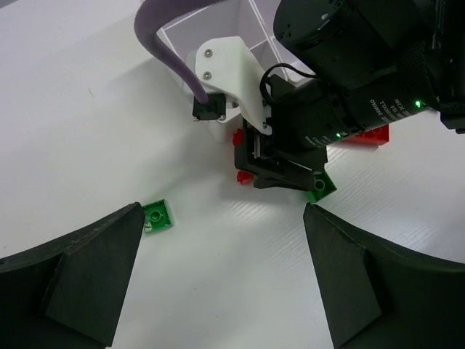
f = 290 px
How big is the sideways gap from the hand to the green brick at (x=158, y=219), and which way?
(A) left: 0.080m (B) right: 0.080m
A
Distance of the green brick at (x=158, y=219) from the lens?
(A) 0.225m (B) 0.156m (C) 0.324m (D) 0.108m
C
